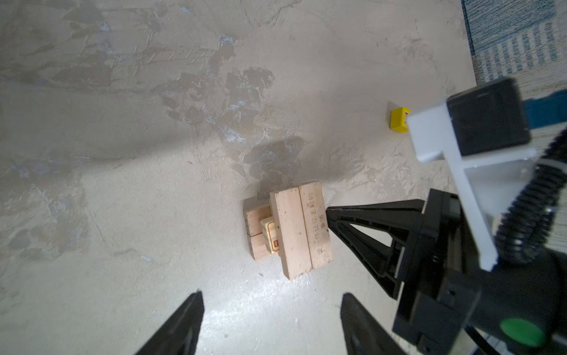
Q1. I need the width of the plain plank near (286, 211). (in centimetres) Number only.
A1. 2.7

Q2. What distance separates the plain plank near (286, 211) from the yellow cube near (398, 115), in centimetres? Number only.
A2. 25.0

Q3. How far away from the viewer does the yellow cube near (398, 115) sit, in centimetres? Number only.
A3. 30.6

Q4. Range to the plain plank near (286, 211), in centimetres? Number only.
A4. 17.9

